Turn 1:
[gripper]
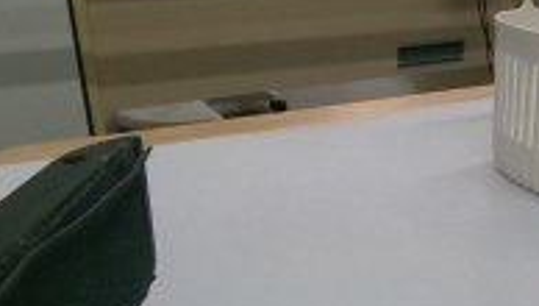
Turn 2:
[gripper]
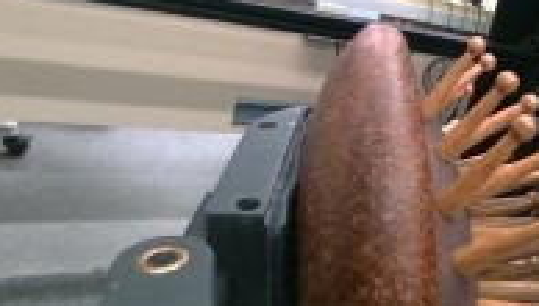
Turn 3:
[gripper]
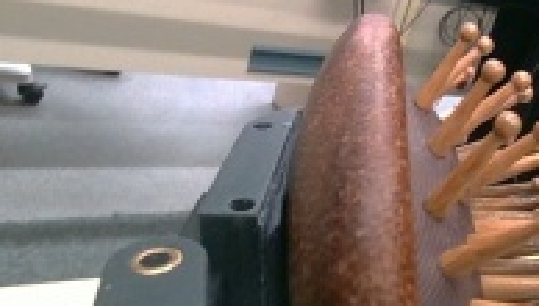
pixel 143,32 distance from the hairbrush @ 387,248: 1297 mm
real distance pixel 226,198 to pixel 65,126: 1704 mm
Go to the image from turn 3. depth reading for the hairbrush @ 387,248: 72 mm
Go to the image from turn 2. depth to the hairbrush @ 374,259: 74 mm
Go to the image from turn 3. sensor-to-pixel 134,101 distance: 1908 mm
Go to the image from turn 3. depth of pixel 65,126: 1704 mm
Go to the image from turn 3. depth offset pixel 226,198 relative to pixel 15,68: -1632 mm
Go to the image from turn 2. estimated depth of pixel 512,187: 112 mm
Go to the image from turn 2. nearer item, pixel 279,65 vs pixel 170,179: Pixel 279,65
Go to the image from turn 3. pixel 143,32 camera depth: 1312 mm
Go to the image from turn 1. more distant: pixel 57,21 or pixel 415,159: Pixel 57,21
